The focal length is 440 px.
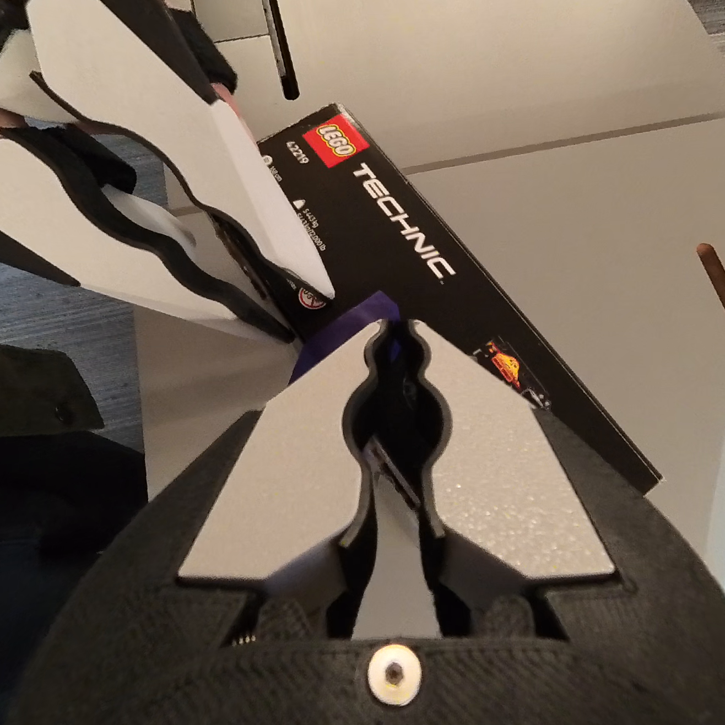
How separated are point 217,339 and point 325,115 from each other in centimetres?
29.7

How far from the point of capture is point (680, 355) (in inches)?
16.13

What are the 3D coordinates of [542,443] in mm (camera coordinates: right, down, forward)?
(36, 16, 84)

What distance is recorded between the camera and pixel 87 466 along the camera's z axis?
0.491 metres

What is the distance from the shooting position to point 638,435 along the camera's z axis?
0.390 meters

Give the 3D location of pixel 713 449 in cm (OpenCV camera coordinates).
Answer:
(32.7, 8.1, 38.1)

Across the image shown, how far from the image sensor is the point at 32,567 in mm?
376

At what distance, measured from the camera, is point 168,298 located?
0.472ft

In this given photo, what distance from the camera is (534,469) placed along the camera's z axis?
0.079 m

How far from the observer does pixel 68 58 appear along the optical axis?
0.116 metres

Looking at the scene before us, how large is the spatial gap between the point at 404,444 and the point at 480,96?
22.93 inches

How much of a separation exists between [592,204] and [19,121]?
49.0 cm

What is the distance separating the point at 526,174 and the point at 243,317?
0.445 meters

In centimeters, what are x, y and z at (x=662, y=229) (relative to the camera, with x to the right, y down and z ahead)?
(32.6, -14.4, 45.2)

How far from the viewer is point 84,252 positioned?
13.7cm

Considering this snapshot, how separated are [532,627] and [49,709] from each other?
0.058 metres

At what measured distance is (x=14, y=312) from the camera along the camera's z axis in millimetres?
1317
